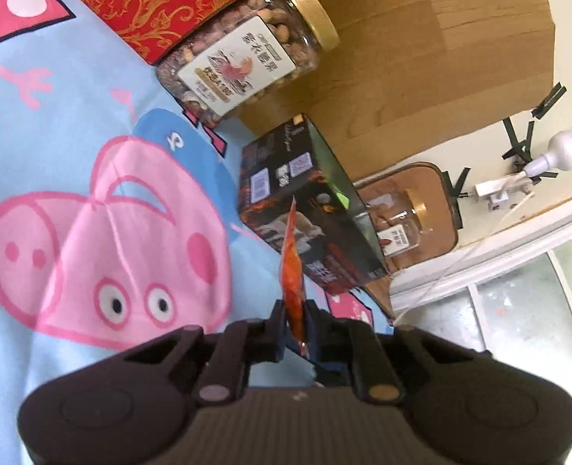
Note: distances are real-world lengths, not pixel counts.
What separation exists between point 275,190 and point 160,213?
0.101m

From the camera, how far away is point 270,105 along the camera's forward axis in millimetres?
369

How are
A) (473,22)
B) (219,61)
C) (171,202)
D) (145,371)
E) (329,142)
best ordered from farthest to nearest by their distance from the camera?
(329,142) > (473,22) > (219,61) > (171,202) > (145,371)

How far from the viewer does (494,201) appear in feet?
1.490

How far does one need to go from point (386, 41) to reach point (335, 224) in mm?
262

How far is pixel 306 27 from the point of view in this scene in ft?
0.643

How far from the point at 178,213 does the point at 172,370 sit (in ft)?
0.415

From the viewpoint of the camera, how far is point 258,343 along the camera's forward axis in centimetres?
8.9

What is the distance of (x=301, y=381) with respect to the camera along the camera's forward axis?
221 millimetres

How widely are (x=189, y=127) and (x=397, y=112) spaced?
0.314 meters

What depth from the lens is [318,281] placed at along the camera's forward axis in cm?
33.2

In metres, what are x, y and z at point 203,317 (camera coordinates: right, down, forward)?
(-0.050, 0.050, 0.162)

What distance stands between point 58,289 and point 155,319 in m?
0.054

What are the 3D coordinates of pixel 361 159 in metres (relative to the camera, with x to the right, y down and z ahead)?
(0.127, -0.125, 0.466)

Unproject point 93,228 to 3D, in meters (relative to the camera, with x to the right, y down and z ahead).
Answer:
(-0.093, -0.003, 0.116)

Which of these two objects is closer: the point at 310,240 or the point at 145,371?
the point at 145,371

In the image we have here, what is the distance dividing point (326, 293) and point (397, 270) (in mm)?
466

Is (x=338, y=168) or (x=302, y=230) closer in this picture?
(x=302, y=230)

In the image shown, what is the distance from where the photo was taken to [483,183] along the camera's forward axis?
1.588ft

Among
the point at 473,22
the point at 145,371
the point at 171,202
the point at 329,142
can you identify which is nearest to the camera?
the point at 145,371

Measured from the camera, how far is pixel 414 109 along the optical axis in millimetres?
382

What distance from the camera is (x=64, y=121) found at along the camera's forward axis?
11.2cm
